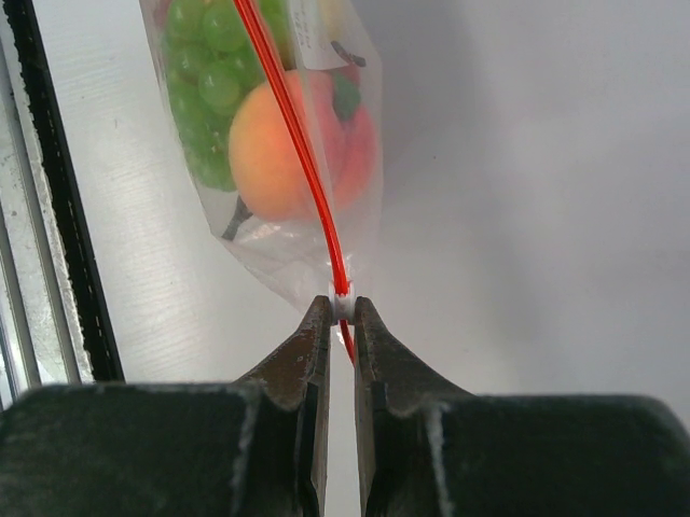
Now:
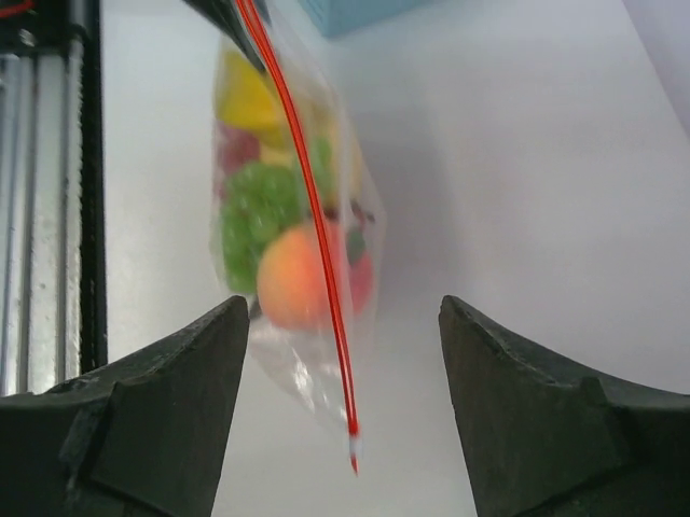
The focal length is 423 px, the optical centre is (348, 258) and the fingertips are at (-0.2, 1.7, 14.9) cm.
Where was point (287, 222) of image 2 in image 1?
[249, 77]
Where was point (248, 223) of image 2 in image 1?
[198, 88]
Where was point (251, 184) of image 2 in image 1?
[186, 28]
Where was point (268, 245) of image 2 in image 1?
[235, 115]
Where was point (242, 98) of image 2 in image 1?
out of view
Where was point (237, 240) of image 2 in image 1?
[190, 114]
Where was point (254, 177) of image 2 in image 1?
[187, 16]
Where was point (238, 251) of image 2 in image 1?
[201, 132]
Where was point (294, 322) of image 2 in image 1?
[283, 210]
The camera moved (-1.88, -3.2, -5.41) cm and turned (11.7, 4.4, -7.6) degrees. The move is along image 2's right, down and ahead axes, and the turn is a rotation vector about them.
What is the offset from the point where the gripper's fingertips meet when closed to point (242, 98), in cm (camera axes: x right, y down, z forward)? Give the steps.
Match in image 1: out of view, so can't triangulate
Depth by eye ~ 24.8 cm
Right of the camera = (x - centre x) * depth / focal length = (242 - 348) * 24.8 / 423 = -6.2 cm
Down from the camera = (y - centre y) * depth / focal length = (98 - 258) * 24.8 / 423 = -9.4 cm
Offset = (right, down, depth) - fingertips = (-6.2, -9.4, 24.8) - (-0.2, 1.7, 14.9) = (-6.0, -11.1, 9.9) cm
Between the fingers? no
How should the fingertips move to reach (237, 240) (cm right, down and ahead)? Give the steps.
Match in image 1: (190, 114)
Lens distortion: small
Corrected for the turn = (190, 114) rotated by (-11.7, -4.4, 7.6) degrees = (176, 181)
Disparity in x = 176 - 237 = -61 px
Pixels from centre = 176 - 348 = -172 px
Depth = (focal length * move right - pixels from centre * move ahead) / disparity = (423 * (-1.88) - (-172) * (-5.41)) / (-61) = (-795.24 - 930.52) / (-61) = -1725.76 / (-61) = 28.3 cm
Right of the camera = (x - centre x) * depth / focal length = (237 - 348) * 28.3 / 423 = -7.4 cm
Down from the camera = (y - centre y) * depth / focal length = (240 - 258) * 28.3 / 423 = -1.2 cm
Offset = (right, down, depth) - fingertips = (-7.4, -1.2, 28.3) - (-0.2, 1.7, 14.9) = (-7.2, -2.9, 13.4) cm
Between the fingers? no
